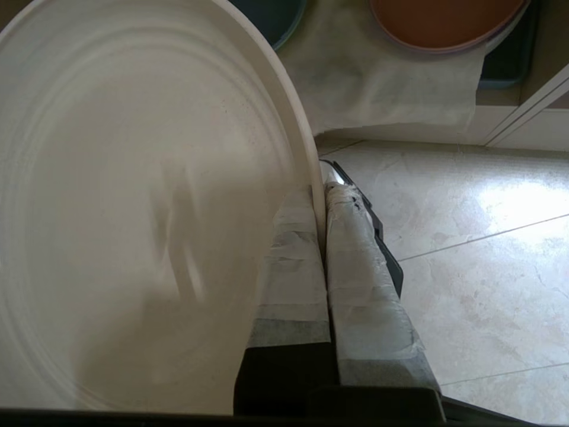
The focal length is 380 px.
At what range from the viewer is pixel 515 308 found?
2.960ft

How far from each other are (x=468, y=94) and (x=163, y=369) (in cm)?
52.8

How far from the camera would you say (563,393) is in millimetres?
871

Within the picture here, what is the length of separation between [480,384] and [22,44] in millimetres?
1084

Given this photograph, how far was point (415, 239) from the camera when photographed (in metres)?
0.97

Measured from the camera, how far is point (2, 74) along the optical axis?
16.9cm

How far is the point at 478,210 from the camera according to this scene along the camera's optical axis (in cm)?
92.4

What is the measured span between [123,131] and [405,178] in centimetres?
88.8

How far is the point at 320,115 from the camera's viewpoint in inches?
24.34

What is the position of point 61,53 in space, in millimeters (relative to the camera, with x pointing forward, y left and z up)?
(170, 100, 72)

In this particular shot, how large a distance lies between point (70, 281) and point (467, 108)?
55.9 centimetres

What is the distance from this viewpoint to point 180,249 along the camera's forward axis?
177 millimetres

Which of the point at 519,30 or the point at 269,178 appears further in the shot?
the point at 519,30

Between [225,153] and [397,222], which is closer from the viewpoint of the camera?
[225,153]

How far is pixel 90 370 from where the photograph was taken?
18.3cm

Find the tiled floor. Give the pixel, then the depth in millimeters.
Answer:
(499, 267), 912 millimeters

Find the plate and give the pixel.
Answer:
(109, 207)

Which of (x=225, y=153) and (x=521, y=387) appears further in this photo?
(x=521, y=387)

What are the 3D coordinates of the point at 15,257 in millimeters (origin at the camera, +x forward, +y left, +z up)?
(191, 135, -22)
